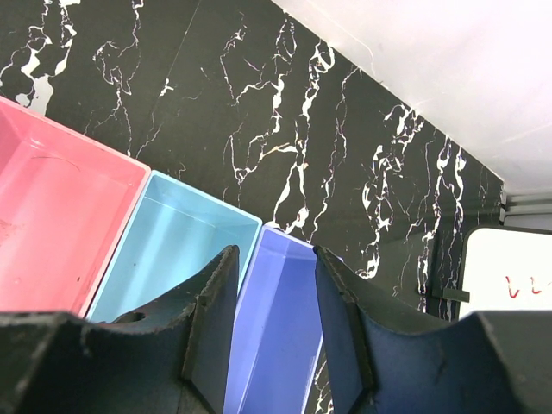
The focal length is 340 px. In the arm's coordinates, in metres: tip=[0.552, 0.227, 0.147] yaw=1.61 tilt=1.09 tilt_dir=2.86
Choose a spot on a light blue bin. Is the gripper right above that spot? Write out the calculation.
Light blue bin: pixel (178, 228)
Going straight down, the gripper lands at: (189, 254)
Gap right in the picture: about -0.009 m
Gap up in the picture: about 0.020 m
Picture right, in the arm's axes = (cos(yaw), sin(yaw)) = (cos(1.61), sin(1.61)) = (-0.039, 0.999)
Picture up, in the arm's axes = (-sin(yaw), cos(yaw)) = (-0.999, -0.039)
Move = gap right * picture right + gap up * picture up = -0.009 * (-0.039, 0.999) + 0.020 * (-0.999, -0.039) = (-0.020, -0.010) m
Target = tip + move = (0.552, 0.227) + (-0.020, -0.010) = (0.532, 0.217) m
Length of the move = sqrt((-0.020)^2 + (-0.010)^2) = 0.022 m
Lined up (within 0.02 m)? 0.022 >= 0.02, so no
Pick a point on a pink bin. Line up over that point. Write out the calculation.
Pink bin: pixel (70, 190)
Going straight down, the gripper lands at: (189, 254)
Gap right in the picture: about -0.082 m
Gap up in the picture: about 0.042 m
Picture right, in the arm's axes = (cos(yaw), sin(yaw)) = (cos(1.61), sin(1.61)) = (-0.039, 0.999)
Picture up, in the arm's axes = (-sin(yaw), cos(yaw)) = (-0.999, -0.039)
Move = gap right * picture right + gap up * picture up = -0.082 * (-0.039, 0.999) + 0.042 * (-0.999, -0.039) = (-0.039, -0.084) m
Target = tip + move = (0.552, 0.227) + (-0.039, -0.084) = (0.513, 0.143) m
Length of the move = sqrt((-0.039)^2 + (-0.084)^2) = 0.093 m
Lined up to begin with (within 0.02 m)? 0.093 >= 0.02, so no
